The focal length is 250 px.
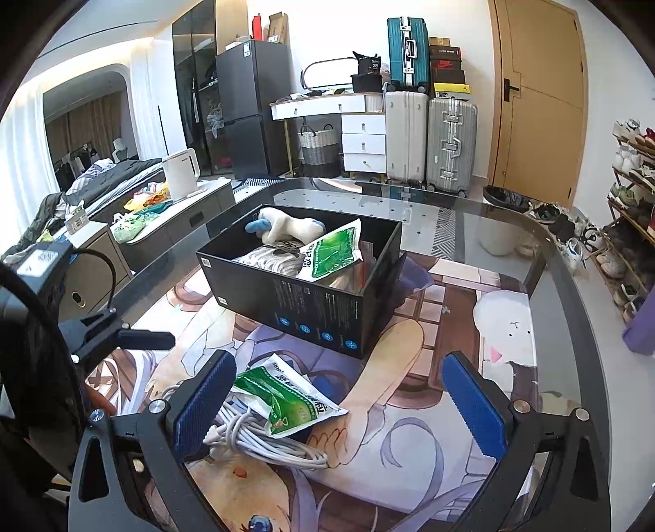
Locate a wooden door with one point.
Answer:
(545, 98)

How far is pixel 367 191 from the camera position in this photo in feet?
1.813

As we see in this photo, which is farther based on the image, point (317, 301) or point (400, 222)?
point (400, 222)

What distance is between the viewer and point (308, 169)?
201.7 cm

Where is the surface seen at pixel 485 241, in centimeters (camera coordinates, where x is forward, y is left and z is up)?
(37.2, -24.7, 7.1)

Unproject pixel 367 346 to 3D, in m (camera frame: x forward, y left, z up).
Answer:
(0.216, -0.024, -0.055)

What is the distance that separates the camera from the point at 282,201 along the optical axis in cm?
52.8

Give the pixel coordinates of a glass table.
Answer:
(512, 229)

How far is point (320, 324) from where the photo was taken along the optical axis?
0.199 m

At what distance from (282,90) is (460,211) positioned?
2.268 metres

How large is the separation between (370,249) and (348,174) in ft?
6.421

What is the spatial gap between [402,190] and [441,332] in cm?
41.2

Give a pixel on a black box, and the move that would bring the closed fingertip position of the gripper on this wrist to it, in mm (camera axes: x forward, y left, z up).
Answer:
(311, 303), offset (57, 22, 22)

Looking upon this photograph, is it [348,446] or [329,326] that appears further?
[329,326]

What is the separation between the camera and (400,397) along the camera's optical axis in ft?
0.584

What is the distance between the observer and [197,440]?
0.199ft

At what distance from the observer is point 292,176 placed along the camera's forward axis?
6.996 ft

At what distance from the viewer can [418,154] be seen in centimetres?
158.4

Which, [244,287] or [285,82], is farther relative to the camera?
[285,82]

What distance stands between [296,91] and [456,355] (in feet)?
8.644

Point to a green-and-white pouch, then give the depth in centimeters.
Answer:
(283, 401), 15.2 centimeters

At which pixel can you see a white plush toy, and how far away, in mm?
(283, 229), 275 mm
